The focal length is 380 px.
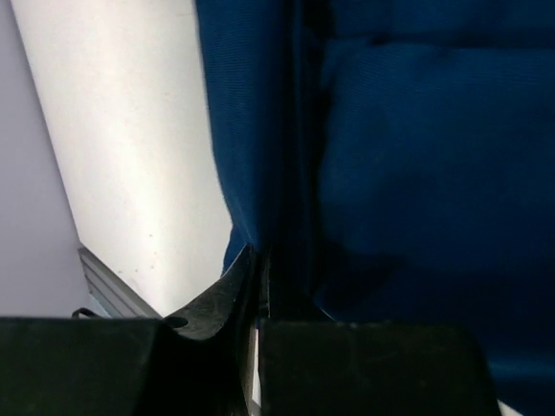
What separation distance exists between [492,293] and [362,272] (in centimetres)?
4.0

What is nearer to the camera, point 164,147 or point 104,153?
point 164,147

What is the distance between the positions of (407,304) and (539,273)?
3.9 cm

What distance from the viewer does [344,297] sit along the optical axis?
136mm

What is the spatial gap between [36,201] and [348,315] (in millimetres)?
500

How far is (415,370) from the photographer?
31mm

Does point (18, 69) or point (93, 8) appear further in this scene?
point (18, 69)

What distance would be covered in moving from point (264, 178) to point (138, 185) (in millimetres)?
198

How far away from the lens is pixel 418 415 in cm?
2.8

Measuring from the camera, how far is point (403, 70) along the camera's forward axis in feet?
0.323

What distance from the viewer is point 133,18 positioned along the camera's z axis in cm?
22.0

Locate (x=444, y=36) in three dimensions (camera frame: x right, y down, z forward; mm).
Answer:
(41, -42, 93)

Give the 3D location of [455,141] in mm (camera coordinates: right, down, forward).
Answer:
(45, -17, 95)

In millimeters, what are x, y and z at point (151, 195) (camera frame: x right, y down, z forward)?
(-94, -9, 281)

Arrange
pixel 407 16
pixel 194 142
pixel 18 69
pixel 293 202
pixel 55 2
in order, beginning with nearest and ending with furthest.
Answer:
pixel 407 16 < pixel 293 202 < pixel 194 142 < pixel 55 2 < pixel 18 69

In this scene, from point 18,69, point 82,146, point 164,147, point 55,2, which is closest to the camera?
point 164,147

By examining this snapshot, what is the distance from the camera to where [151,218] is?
0.966 ft

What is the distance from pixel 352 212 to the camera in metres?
0.125

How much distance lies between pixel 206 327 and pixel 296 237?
0.069 m

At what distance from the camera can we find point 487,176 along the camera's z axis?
9.4 centimetres

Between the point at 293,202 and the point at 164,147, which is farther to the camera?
the point at 164,147

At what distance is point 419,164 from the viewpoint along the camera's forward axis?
0.104 m

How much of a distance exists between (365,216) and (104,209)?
0.336m
